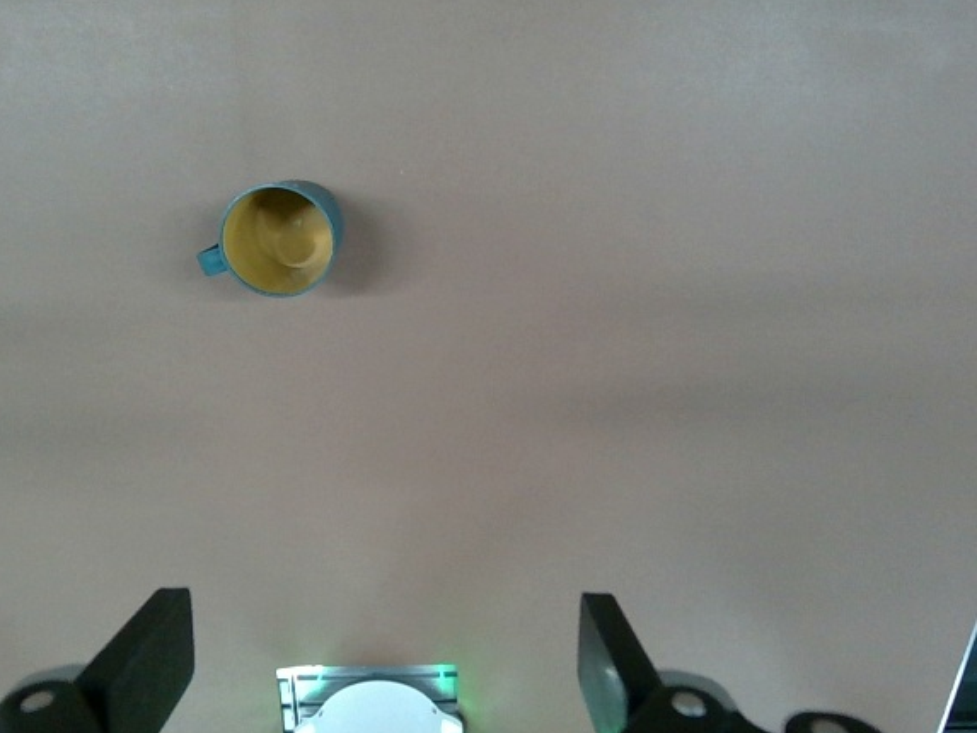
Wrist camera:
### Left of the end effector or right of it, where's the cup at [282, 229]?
Left

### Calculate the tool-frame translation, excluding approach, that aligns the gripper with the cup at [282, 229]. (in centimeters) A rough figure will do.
12 centimeters left and 13 centimeters up

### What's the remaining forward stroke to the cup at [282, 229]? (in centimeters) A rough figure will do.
41 centimeters

